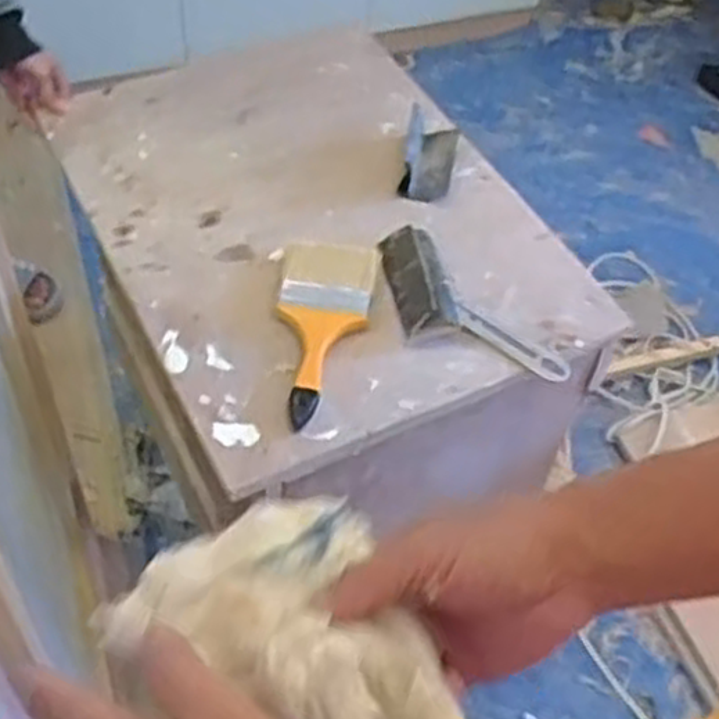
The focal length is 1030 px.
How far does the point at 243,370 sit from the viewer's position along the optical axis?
0.970 metres

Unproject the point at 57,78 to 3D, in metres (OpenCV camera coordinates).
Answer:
(-0.360, -0.336, 1.203)

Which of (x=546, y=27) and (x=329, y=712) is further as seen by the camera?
(x=546, y=27)

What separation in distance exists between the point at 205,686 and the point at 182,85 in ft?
3.216

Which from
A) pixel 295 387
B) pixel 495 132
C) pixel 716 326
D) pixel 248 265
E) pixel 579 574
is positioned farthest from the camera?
pixel 495 132

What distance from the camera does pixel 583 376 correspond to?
1.037 metres

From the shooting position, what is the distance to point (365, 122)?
1.232m

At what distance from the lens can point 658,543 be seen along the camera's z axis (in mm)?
452

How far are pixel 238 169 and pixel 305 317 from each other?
266 mm

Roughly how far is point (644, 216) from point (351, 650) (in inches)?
68.12

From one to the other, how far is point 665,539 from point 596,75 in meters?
2.060

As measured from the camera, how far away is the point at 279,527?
50.7cm

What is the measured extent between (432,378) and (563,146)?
51.76 inches

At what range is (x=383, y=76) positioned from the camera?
1.259m

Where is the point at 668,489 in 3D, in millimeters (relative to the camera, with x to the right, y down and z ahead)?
(132, 55, 446)

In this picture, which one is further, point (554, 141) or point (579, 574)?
point (554, 141)

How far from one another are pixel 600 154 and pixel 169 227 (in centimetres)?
128.4

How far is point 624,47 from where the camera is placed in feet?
7.902

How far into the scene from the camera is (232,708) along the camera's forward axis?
0.384m

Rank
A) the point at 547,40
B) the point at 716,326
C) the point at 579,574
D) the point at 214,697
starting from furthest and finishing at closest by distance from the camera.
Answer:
1. the point at 547,40
2. the point at 716,326
3. the point at 579,574
4. the point at 214,697

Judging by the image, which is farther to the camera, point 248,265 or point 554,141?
point 554,141

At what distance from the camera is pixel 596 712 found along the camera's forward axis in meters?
1.377

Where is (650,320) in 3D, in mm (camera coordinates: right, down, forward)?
(518, -70, 1851)
